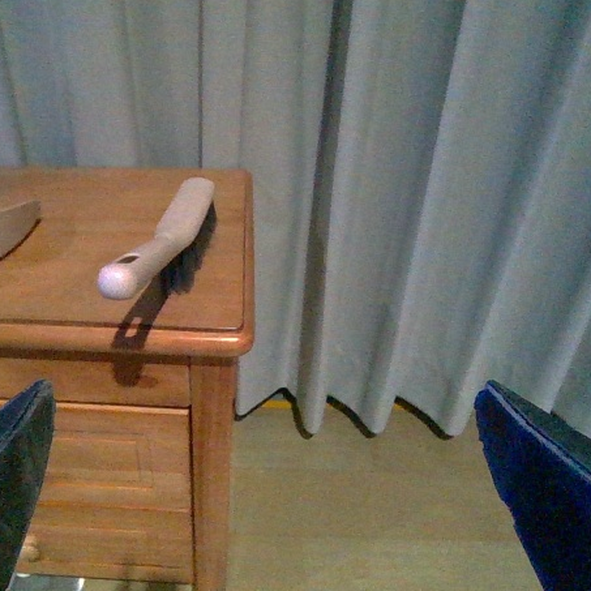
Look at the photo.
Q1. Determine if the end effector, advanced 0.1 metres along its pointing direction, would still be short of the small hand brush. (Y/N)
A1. Y.

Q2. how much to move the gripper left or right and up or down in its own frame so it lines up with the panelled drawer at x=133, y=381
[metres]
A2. Left: 0.085 metres; down: 0.237 metres.

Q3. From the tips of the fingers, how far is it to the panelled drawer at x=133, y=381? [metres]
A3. 0.378 metres.

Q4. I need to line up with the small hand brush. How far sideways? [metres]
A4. Left: 0.046 metres.

